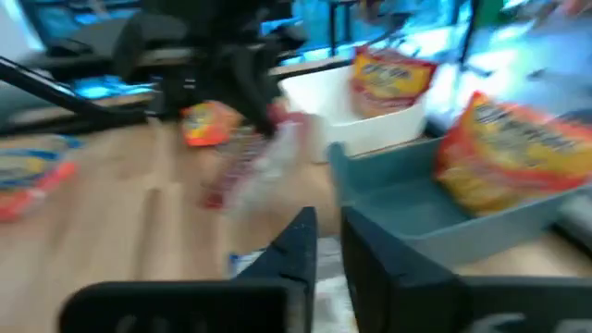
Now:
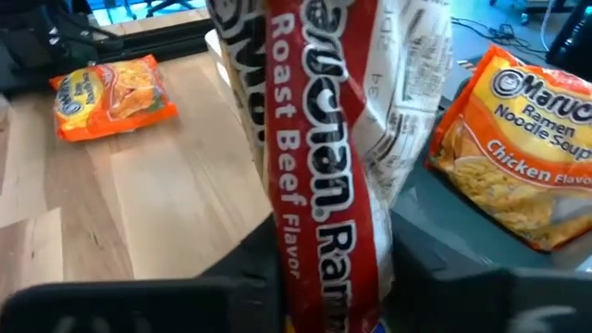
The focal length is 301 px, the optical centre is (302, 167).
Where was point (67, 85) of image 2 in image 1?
[191, 112]
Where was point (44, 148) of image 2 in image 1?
[176, 150]
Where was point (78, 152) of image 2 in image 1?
[194, 153]
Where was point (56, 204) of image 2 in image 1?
[179, 181]
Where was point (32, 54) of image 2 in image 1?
[177, 94]
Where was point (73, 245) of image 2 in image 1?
[186, 202]
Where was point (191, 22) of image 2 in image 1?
[277, 75]
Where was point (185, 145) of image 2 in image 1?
hidden
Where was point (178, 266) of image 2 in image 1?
[244, 221]
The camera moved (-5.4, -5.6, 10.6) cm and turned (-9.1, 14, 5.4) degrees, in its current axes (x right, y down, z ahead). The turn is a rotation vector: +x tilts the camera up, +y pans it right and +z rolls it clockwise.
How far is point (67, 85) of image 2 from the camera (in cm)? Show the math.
Match in image 1: (191, 112)
Lens distortion: small
Without the rotation = (191, 112) rotated by (9.1, -14, -5.4) degrees = (81, 66)
Shift in y = 66 − 85 = -19 px
Pixels from centre = 66 − 167 = -101 px
Depth = (focal length × move down − pixels from centre × move ahead) ÷ shift = (301 × (-5.6) − (-101) × 10.6) ÷ (-19) = (-1685.6 − (-1070.6)) ÷ (-19) = -615 ÷ (-19) = 32.4 cm
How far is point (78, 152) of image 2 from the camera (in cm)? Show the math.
Match in image 1: (194, 153)
Lens distortion: small
Without the rotation = (194, 153) rotated by (9.1, -14, -5.4) degrees = (94, 115)
Shift in y = 115 − 152 = -37 px
Pixels from centre = 115 − 167 = -52 px
Depth = (focal length × move down − pixels from centre × move ahead) ÷ shift = (301 × (-5.6) − (-52) × 10.6) ÷ (-37) = (-1685.6 − (-551.2)) ÷ (-37) = -1134.4 ÷ (-37) = 30.7 cm
